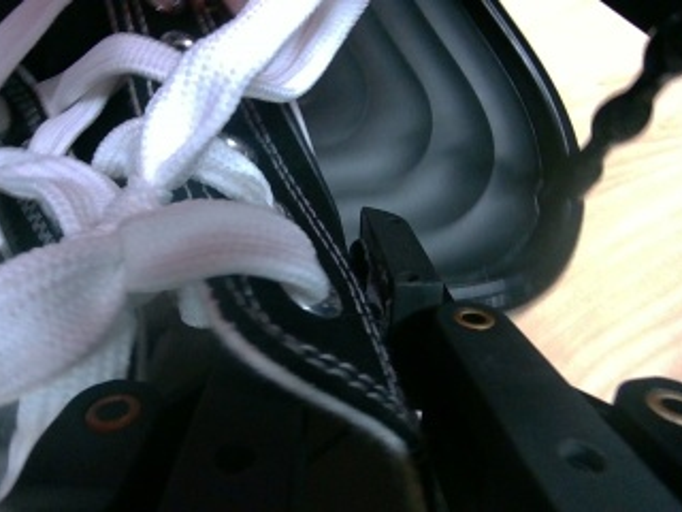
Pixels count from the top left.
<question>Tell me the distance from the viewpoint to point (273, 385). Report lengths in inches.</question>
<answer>2.5 inches</answer>
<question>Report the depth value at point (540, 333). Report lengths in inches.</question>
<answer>11.0 inches</answer>
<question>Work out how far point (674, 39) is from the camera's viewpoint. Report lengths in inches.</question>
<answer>5.3 inches</answer>
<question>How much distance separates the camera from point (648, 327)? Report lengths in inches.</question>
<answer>11.2 inches</answer>
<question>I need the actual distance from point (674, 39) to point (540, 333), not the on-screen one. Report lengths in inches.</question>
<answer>7.1 inches</answer>
